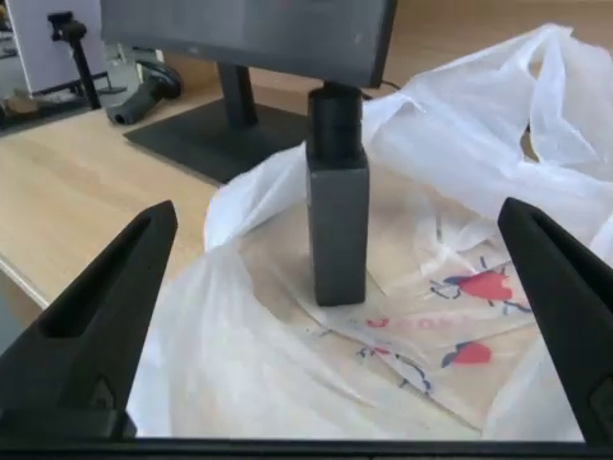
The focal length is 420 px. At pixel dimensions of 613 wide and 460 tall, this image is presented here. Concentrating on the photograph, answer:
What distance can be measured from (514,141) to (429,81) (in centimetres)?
7.4

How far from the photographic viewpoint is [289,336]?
25.8 centimetres

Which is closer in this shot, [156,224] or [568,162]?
[156,224]

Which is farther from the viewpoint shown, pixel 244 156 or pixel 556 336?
pixel 244 156

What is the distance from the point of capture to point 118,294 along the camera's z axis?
0.086 metres

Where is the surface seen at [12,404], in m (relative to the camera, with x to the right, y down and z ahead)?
(-0.045, 0.026, 0.063)

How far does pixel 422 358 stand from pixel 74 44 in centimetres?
99.7

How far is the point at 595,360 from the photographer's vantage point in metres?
0.080

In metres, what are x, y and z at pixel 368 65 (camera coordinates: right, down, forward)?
(0.047, -0.125, 0.317)

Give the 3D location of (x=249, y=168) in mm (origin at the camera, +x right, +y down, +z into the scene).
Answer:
(-64, -69, 471)

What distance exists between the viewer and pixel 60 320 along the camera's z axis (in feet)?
0.262

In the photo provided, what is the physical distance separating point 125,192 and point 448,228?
1.113 feet

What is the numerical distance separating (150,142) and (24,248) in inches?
8.65

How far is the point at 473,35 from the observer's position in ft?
1.552

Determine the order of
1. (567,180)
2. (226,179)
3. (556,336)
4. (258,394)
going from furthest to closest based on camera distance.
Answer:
(226,179) > (567,180) > (258,394) > (556,336)

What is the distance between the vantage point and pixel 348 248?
0.246 m

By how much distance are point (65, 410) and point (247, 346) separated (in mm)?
182

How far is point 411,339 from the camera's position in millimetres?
254

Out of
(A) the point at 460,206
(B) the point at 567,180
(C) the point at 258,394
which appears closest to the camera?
(C) the point at 258,394

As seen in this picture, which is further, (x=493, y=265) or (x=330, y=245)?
(x=493, y=265)

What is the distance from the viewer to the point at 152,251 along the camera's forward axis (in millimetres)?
104

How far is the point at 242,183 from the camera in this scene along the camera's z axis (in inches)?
10.90

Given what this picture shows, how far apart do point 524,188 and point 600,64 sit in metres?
0.091
